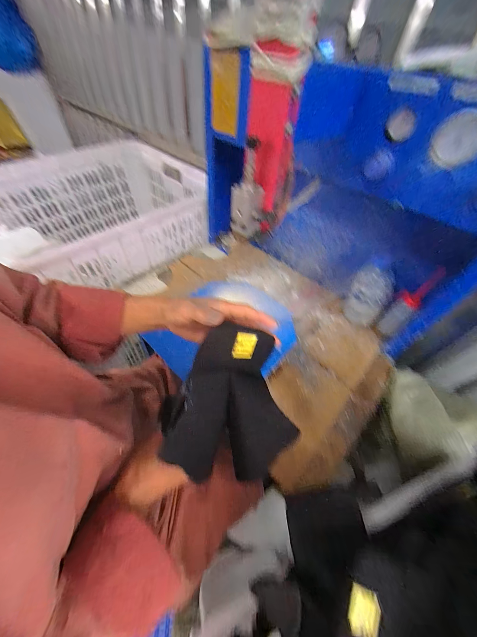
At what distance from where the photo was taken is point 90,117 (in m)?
1.198

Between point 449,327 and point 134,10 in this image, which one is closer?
point 449,327

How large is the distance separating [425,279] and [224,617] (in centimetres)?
67.1

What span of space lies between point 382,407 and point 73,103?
1971 millimetres

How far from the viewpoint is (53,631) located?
20.7cm

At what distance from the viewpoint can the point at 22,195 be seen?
782mm

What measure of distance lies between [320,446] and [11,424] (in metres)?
0.429

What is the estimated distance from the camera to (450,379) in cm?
59.0

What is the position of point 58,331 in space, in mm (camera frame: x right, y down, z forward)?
(-250, 18, 313)

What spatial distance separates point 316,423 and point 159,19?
38.12 inches

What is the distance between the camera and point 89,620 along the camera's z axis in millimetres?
214

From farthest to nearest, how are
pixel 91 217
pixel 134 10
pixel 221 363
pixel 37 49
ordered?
pixel 37 49 > pixel 91 217 > pixel 134 10 > pixel 221 363

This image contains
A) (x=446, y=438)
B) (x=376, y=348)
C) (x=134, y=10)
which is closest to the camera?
(x=446, y=438)

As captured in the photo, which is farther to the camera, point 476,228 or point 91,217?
point 91,217

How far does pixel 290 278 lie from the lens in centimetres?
70.6

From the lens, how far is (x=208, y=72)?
21.28 inches

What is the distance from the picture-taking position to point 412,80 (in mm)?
331

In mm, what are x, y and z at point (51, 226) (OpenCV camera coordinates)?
(-743, -366, 899)

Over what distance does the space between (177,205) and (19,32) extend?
145.0 cm

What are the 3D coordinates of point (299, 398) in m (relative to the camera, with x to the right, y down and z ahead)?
(0.125, 0.164, 0.462)

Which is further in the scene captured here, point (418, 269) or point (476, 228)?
point (418, 269)

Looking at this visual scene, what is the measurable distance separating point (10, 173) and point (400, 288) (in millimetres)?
1219

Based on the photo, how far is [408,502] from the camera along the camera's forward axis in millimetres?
324
